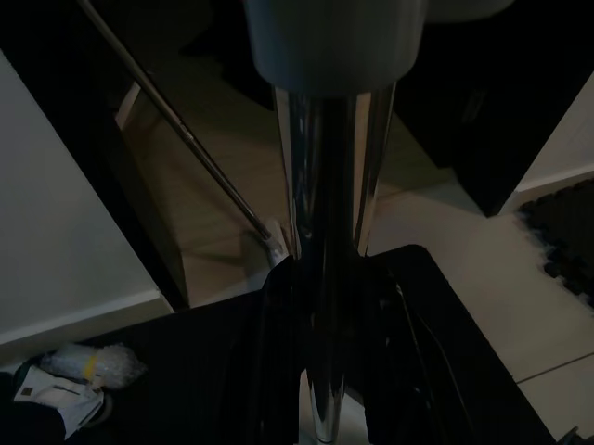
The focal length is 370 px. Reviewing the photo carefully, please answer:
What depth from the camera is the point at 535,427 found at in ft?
2.182

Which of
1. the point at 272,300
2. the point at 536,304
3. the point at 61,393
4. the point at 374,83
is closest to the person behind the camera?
the point at 374,83

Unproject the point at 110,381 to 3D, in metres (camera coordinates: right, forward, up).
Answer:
(-0.325, 0.653, -0.270)

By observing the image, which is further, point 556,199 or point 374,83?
point 556,199

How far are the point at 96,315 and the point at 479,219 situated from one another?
90.0 cm

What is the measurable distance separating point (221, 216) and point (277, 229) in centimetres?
19.3

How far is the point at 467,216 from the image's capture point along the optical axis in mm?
963

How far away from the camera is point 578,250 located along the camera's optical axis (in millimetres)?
861

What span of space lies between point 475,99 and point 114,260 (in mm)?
868

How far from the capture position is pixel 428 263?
86.4 cm

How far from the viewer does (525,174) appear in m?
0.892

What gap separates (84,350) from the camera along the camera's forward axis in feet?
2.224

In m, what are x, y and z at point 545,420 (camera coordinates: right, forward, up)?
(0.458, 0.690, -0.357)

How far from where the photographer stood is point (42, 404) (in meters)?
0.649

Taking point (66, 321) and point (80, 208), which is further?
point (66, 321)

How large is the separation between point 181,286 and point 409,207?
59.4 cm

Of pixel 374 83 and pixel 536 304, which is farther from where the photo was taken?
pixel 536 304

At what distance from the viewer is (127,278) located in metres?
0.666

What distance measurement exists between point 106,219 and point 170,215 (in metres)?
0.397

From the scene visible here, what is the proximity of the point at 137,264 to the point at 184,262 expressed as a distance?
213 millimetres

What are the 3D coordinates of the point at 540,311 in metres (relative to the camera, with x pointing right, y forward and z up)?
(0.535, 0.819, -0.185)

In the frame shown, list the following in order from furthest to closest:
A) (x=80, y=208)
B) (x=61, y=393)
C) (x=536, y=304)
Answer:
(x=536, y=304), (x=61, y=393), (x=80, y=208)

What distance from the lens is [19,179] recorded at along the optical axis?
461 millimetres
